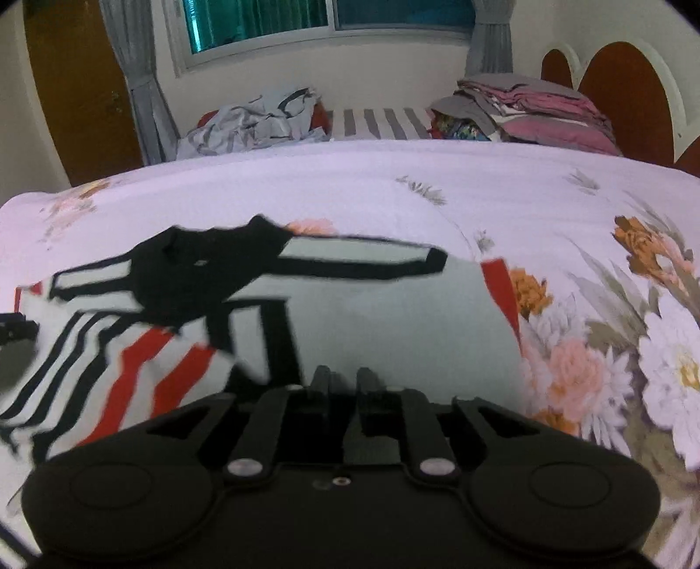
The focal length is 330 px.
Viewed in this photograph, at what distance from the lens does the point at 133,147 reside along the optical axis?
1579 mm

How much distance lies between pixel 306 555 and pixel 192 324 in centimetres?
19.1

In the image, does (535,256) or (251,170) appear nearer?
(535,256)

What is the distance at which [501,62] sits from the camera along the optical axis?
4.073 feet

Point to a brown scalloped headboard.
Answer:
[626, 87]

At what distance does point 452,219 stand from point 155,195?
1.175ft

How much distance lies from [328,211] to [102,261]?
0.805 ft

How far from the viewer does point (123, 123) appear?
1464mm

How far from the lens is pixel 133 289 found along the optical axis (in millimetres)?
239

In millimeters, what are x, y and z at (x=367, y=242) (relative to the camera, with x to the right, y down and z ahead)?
(18, -44, 248)

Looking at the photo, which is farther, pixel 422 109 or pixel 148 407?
pixel 422 109

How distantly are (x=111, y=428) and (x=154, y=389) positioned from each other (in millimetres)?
40

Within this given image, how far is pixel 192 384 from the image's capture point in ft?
0.546

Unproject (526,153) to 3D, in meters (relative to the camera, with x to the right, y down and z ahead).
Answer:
(0.250, -0.199, 0.360)

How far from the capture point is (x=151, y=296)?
0.761 feet

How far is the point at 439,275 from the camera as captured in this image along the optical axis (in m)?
0.212

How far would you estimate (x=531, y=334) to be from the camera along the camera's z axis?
0.186 meters

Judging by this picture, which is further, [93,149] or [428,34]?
[93,149]
